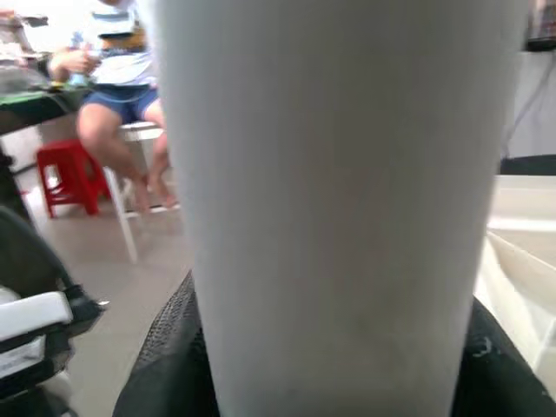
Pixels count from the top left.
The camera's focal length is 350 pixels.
<question>How far back from the lens is the spot at pixel (265, 197)?</question>
<answer>about 0.051 m</answer>
<question>Report the point-to-point distance between the leg at (338, 200) and the spot at pixel (392, 37).</question>
<answer>about 0.021 m</answer>
<question>Work out how far the spot at pixel (35, 334) is from the spot at pixel (265, 197).</question>
<answer>about 0.145 m</answer>
